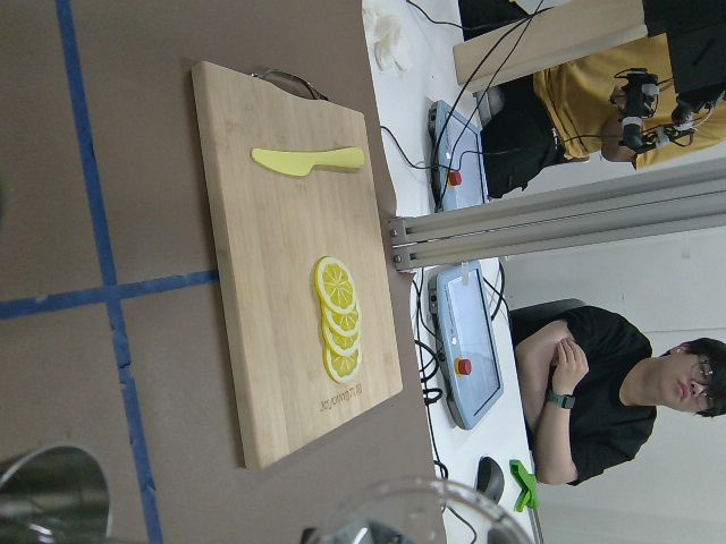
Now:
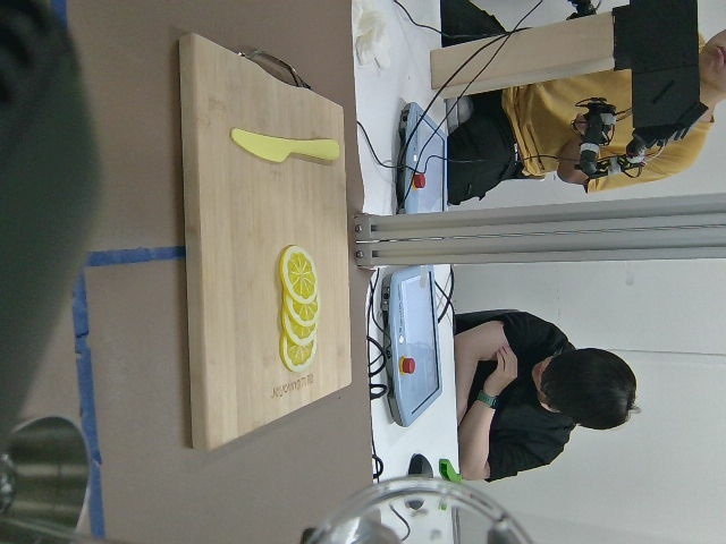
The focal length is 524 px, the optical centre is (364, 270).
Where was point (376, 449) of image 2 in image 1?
[439, 455]
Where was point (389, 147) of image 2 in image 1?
[420, 148]
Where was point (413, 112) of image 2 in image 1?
[441, 110]
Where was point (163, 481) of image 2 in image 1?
[220, 502]
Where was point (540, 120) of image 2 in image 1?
[576, 100]
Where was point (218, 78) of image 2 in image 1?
[232, 101]
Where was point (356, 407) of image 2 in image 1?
[411, 414]
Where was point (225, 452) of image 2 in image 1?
[279, 470]
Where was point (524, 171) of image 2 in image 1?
[566, 155]
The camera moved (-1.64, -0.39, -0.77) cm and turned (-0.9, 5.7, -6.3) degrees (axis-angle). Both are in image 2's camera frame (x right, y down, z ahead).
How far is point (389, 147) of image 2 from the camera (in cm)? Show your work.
Match in image 1: (420, 148)
Lens distortion: small
Corrected for the turn = (420, 148) rotated by (0.9, -5.7, 6.3) degrees = (381, 144)
Parallax in x = 381 − 389 = -8 px, too small to triangulate
Depth by eye ≈ 102.7 cm
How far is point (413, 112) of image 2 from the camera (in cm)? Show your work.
Match in image 1: (441, 110)
Lens distortion: small
Corrected for the turn = (441, 110) rotated by (0.9, -5.7, 6.3) degrees = (406, 109)
Parallax in x = 406 − 413 = -7 px, too small to triangulate
Depth by eye ≈ 107.4 cm
